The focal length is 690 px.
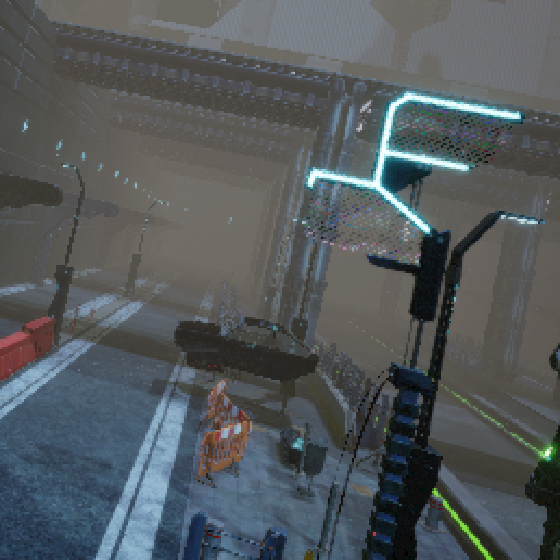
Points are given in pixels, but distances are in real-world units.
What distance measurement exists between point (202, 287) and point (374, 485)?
143 ft

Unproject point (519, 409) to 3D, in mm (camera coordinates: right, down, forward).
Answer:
(10783, 5683, 38368)

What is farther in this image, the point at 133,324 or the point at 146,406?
the point at 133,324

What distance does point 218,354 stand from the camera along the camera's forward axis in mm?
19521

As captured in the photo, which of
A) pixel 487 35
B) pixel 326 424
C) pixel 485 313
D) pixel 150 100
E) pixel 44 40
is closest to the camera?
pixel 326 424

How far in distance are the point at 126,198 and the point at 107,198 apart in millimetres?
9673

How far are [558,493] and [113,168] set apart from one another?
43176 millimetres

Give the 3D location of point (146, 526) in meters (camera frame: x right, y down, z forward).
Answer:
(-2.14, 3.67, 11.15)

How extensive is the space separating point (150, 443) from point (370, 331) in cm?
5016

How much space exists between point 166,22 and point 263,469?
61.0 metres

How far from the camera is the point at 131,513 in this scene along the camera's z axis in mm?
11412

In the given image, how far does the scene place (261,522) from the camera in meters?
12.8

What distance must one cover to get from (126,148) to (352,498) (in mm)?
42458

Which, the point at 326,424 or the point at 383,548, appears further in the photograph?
the point at 326,424

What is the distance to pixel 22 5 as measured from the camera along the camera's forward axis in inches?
917

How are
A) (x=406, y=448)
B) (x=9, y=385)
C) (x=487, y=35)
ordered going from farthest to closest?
(x=487, y=35)
(x=9, y=385)
(x=406, y=448)

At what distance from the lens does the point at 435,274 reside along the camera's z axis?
8261 mm

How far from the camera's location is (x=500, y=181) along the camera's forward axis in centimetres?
4518

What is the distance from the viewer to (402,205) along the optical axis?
8.25m

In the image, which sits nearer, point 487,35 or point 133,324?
point 133,324

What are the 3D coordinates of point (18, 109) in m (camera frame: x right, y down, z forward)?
(-10.69, -6.93, 26.35)

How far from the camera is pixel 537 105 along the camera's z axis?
73576mm

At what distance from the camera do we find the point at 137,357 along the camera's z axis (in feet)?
76.9
